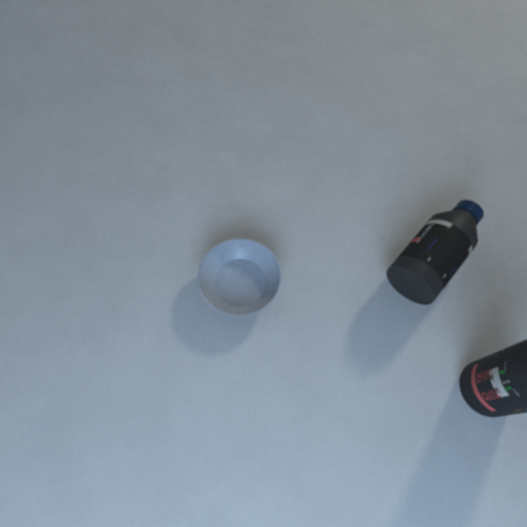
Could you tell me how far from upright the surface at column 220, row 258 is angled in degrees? 45
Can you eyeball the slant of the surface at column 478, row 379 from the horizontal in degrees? 90
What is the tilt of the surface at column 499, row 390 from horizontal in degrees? 90
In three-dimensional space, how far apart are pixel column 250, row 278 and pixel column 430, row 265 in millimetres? 178
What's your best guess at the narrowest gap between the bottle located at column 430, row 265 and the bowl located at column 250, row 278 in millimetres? 107
